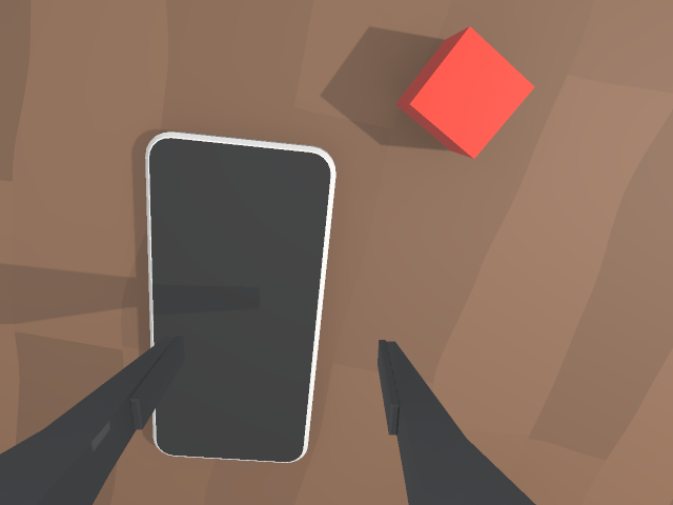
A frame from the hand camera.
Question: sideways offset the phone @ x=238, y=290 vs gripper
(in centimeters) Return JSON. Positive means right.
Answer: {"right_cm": -2.2}

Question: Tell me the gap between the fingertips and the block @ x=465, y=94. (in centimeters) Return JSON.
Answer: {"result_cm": 9.9}

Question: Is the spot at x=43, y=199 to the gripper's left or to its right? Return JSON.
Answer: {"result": "left"}

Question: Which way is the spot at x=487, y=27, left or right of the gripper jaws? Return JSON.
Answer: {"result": "right"}

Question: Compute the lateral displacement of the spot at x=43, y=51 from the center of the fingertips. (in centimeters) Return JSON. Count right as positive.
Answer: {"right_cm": -8.6}

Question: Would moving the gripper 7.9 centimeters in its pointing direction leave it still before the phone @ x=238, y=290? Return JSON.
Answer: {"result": false}

